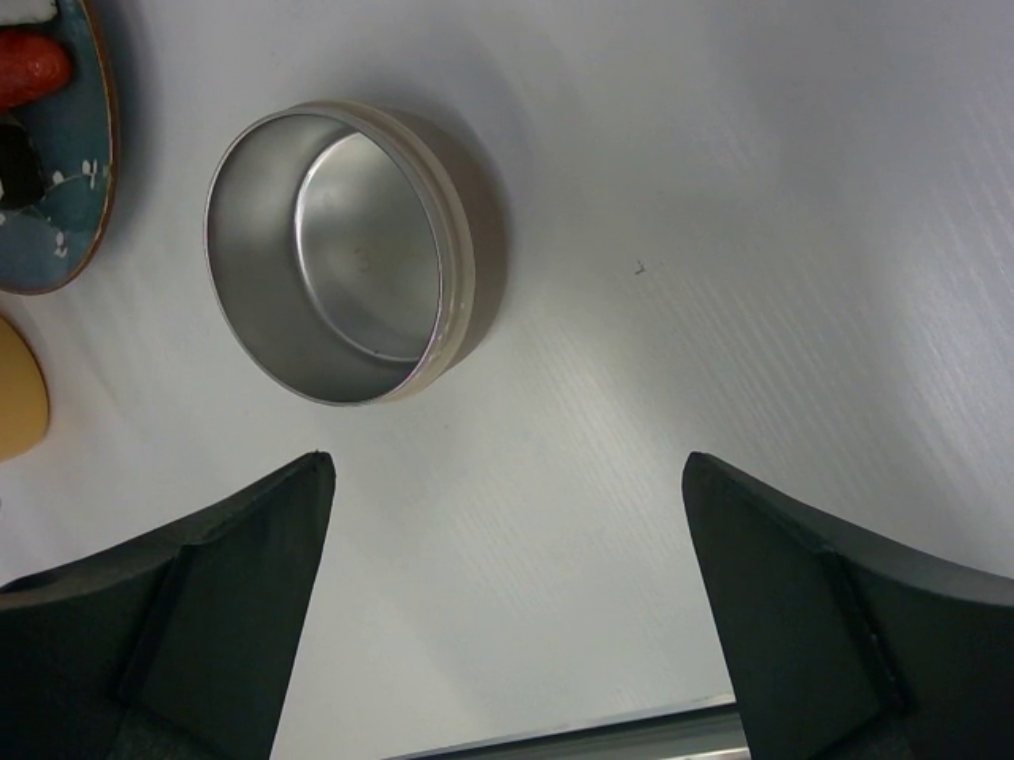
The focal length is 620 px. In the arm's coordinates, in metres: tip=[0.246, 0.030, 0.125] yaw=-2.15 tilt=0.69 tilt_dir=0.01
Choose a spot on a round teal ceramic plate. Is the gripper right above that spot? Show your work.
Round teal ceramic plate: at (51, 238)
Where the gripper would land: (628, 354)
Offset right in the picture ≈ -0.321 m
Offset up in the picture ≈ 0.041 m
Picture right, in the arm's axes = (cos(yaw), sin(yaw)) = (cos(-2.15), sin(-2.15)) = (-0.547, -0.837)
Picture up, in the arm's axes = (-sin(yaw), cos(yaw)) = (0.837, -0.547)
Move = offset right × picture right + offset up × picture up = -0.321 × (-0.547, -0.837) + 0.041 × (0.837, -0.547) = (0.210, 0.246) m
Target = tip + move = (0.246, 0.030) + (0.210, 0.246) = (0.456, 0.276) m
Length of the move = √(0.210² + 0.246²) = 0.323 m
Lined up (within 0.02 m)? 0.323 ≥ 0.02, so no
